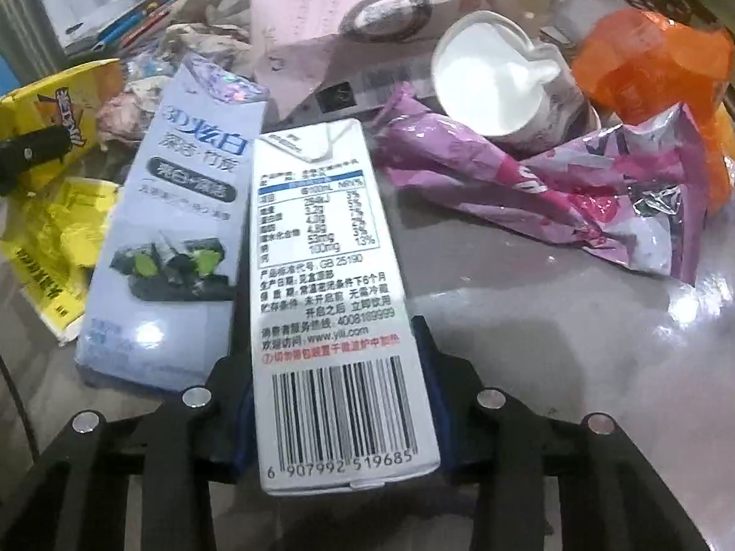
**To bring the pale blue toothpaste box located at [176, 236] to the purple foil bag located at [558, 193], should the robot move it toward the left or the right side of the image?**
right

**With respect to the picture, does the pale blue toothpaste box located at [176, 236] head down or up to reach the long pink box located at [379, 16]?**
up

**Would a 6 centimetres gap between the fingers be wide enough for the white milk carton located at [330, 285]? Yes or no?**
yes

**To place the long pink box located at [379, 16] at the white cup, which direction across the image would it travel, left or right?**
right

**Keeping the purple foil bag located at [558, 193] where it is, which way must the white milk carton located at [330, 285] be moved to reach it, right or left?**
right

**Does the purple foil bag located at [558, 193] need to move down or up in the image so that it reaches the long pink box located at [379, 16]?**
up

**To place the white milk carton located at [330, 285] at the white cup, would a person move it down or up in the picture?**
up

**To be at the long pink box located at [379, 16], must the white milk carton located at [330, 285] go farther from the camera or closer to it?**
farther

